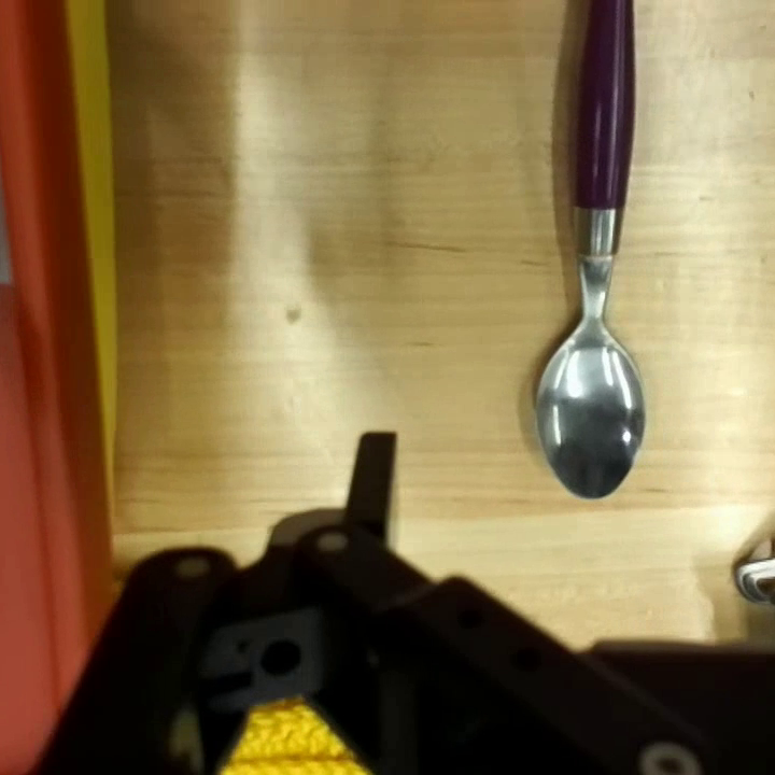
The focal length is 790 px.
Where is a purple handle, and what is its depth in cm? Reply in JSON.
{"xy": [609, 46], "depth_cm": 18.6}
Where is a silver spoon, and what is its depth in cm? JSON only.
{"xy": [590, 405], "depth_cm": 22.5}
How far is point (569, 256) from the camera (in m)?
0.21
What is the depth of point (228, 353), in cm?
21.4
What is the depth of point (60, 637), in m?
0.15
